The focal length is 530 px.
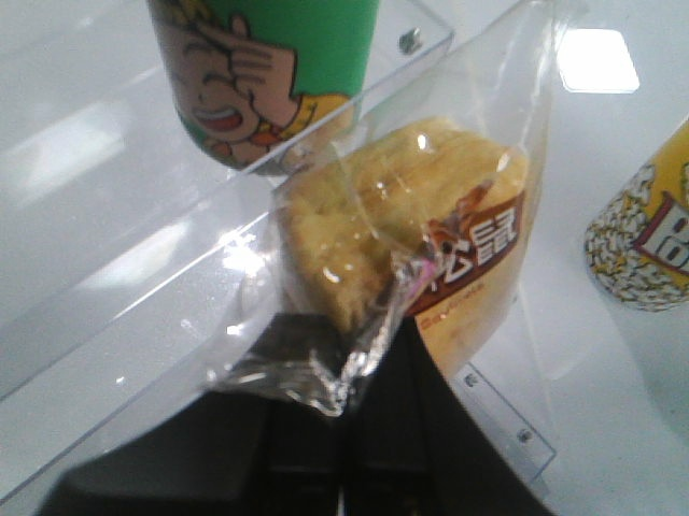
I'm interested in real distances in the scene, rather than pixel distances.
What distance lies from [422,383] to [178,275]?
308 mm

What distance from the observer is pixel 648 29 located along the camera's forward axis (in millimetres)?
532

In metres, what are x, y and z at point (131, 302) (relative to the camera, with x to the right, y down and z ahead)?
(-0.144, 0.046, 0.358)

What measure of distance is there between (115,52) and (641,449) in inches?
19.90

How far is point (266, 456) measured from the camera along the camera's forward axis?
0.075 metres

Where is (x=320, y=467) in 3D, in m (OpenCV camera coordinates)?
(-0.003, 0.032, 0.073)

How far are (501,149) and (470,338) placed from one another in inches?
2.19

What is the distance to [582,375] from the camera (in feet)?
1.204

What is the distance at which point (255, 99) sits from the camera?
0.528 feet

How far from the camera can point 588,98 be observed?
0.482m

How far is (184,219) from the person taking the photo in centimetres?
39.1

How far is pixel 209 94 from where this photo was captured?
0.538 feet

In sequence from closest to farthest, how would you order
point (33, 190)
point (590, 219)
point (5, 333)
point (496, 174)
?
point (496, 174), point (5, 333), point (33, 190), point (590, 219)

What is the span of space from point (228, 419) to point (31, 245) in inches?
14.00

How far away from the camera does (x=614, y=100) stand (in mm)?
483

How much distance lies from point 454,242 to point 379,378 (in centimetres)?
4.6

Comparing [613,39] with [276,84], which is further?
[613,39]

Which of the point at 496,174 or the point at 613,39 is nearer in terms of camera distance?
the point at 496,174

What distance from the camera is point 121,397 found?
32.9 centimetres

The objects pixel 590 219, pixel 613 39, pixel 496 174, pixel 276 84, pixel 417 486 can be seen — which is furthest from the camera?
pixel 613 39

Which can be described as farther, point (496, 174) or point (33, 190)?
point (33, 190)

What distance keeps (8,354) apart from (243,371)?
0.317 metres

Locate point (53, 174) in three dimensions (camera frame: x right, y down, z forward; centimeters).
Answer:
(-21.9, -4.5, 39.9)
